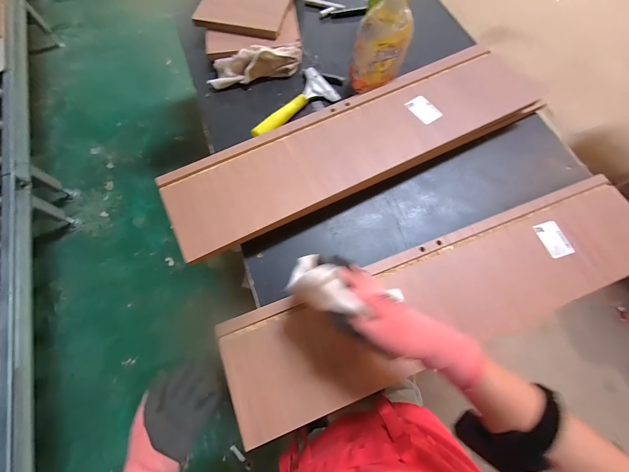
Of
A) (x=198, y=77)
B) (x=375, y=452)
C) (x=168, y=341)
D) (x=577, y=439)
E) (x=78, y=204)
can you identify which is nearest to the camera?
(x=577, y=439)

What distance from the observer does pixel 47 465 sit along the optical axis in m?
0.963

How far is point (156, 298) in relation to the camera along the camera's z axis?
4.080ft

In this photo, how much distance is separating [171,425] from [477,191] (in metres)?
1.334

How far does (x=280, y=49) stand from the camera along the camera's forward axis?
620mm

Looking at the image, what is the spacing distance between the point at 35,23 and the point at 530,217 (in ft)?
8.867

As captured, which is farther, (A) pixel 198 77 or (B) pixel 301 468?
(A) pixel 198 77

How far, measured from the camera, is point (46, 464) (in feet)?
3.168

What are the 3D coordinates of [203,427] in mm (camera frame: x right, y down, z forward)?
(-433, 743, 1081)

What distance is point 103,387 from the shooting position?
1094mm

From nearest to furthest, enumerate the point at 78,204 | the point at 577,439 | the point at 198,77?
the point at 577,439
the point at 198,77
the point at 78,204

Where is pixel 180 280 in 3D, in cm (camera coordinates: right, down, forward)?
(-61.6, 20.4, 127.3)

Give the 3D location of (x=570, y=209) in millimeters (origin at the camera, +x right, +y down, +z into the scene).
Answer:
(454, -47, 493)

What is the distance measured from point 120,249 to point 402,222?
1.366 meters

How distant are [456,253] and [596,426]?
4.086ft

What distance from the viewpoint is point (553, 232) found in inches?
19.03

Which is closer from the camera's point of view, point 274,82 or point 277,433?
point 277,433

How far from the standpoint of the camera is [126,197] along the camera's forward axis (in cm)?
143.7

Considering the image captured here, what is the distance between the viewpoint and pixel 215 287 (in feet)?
4.264

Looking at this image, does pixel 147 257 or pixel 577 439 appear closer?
pixel 577 439

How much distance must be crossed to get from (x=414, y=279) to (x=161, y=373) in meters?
1.181

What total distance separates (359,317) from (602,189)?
21.40 inches

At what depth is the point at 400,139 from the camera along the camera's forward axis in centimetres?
50.1
